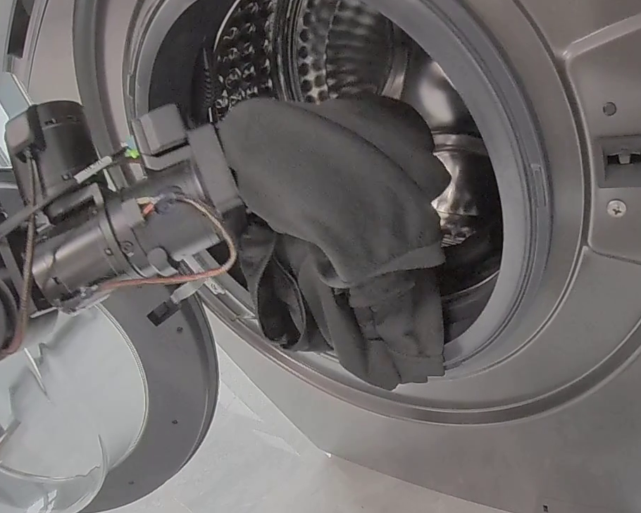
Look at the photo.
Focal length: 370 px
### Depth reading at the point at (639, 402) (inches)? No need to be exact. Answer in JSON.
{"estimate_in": 6}

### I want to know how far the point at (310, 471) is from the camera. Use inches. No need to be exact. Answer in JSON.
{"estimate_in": 23}

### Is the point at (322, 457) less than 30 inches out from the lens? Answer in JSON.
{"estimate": true}

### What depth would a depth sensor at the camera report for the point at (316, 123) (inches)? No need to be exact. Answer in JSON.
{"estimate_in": 7}

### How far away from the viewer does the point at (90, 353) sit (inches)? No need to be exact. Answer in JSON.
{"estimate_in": 14}

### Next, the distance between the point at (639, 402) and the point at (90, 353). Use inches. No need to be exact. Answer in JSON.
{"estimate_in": 19}

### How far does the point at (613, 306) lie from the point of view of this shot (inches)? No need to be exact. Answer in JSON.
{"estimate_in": 6}

